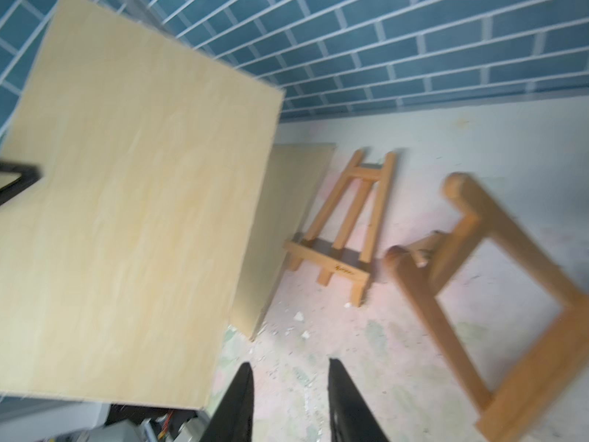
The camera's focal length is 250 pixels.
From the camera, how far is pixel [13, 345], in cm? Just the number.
24
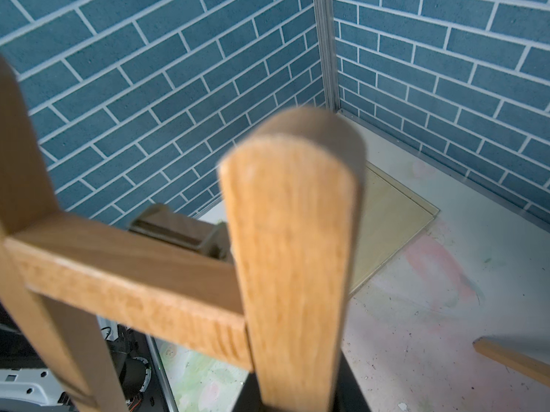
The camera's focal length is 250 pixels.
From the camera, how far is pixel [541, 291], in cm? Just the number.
39
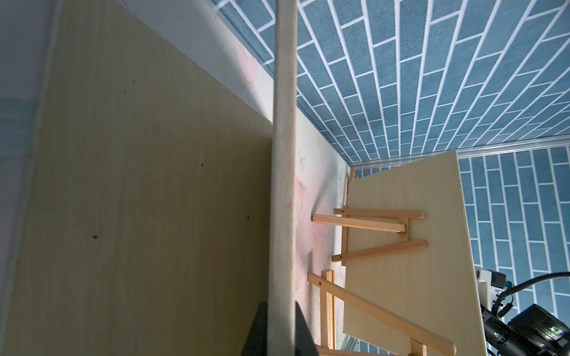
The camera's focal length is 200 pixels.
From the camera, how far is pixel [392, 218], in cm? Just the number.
54
